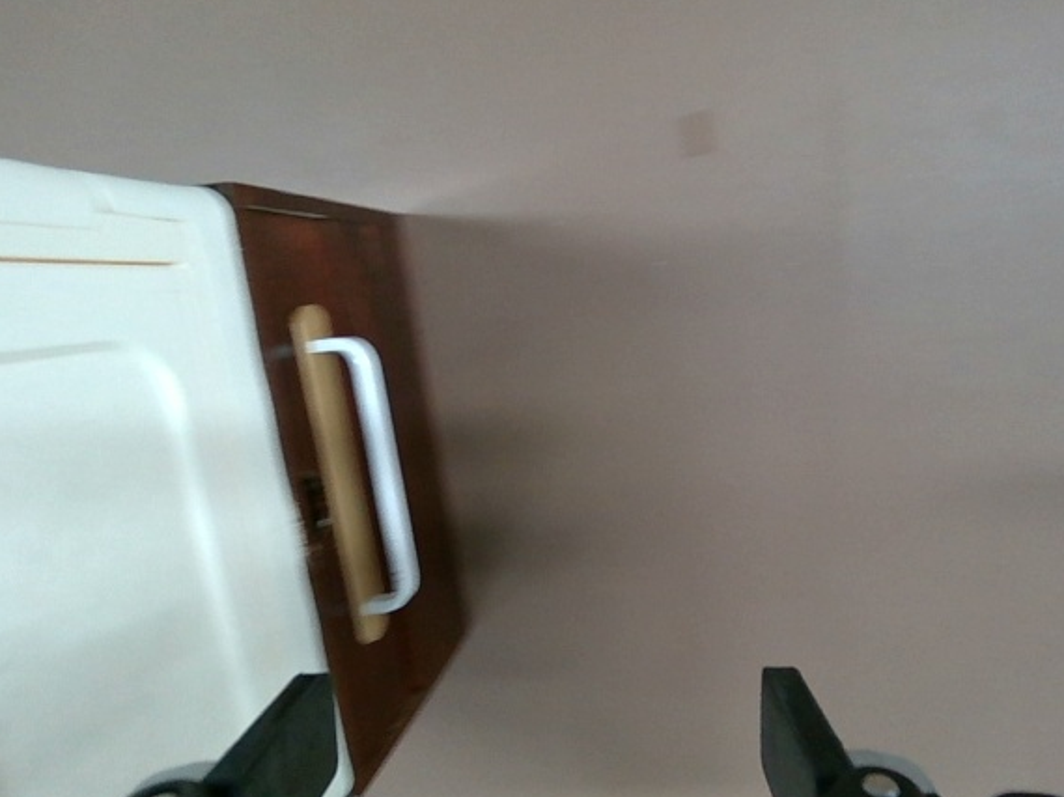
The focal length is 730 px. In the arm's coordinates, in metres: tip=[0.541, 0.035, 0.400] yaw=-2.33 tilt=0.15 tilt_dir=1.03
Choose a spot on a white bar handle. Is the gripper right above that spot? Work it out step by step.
White bar handle: at (361, 357)
Spot straight below the gripper: (653, 381)
Gap right in the image ≈ -0.176 m
Gap up in the image ≈ 0.031 m
Image right, in the arm's axes = (cos(yaw), sin(yaw)) = (cos(-2.33), sin(-2.33)) = (-0.688, -0.725)
Image up, in the arm's axes = (-sin(yaw), cos(yaw)) = (0.725, -0.688)
Move = gap right * image right + gap up * image up = -0.176 * (-0.688, -0.725) + 0.031 * (0.725, -0.688) = (0.144, 0.106) m
New position = tip + move = (0.541, 0.035) + (0.144, 0.106) = (0.685, 0.141) m
Distance to move = sqrt(0.144^2 + 0.106^2) = 0.179 m
Lined up (within 0.02 m)? 0.179 >= 0.02, so no
